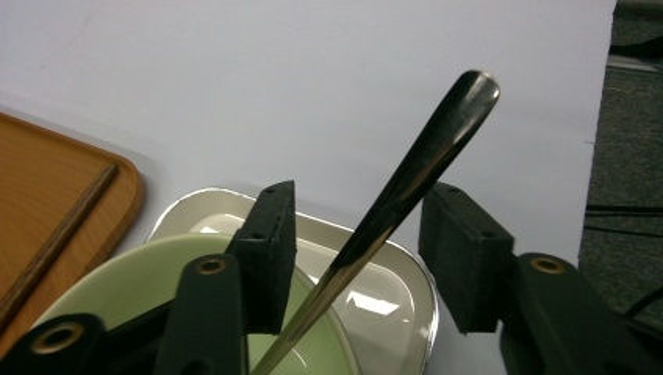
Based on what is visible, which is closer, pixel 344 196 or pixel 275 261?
pixel 275 261

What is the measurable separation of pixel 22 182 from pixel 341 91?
236 mm

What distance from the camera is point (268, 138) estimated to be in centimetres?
22.2

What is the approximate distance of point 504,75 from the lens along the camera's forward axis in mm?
211

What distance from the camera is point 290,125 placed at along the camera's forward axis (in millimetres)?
223

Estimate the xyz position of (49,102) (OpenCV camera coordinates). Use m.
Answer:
(-0.239, -0.072, 0.285)

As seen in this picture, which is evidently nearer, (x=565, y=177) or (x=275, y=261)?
(x=275, y=261)

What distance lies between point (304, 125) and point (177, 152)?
0.292ft

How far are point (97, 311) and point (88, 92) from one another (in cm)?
23.5

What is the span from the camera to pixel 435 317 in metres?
0.138

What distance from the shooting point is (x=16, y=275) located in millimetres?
201

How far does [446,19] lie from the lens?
0.806 feet

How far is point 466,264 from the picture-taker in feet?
0.241

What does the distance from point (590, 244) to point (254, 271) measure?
894 millimetres

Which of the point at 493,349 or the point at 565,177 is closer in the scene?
the point at 493,349

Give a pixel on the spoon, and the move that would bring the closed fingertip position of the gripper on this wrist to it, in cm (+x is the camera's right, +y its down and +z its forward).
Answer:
(407, 183), offset (0.5, -0.7, -5.0)

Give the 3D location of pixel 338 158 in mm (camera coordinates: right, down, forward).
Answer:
(5, -17, 203)

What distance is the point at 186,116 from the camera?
9.68 inches
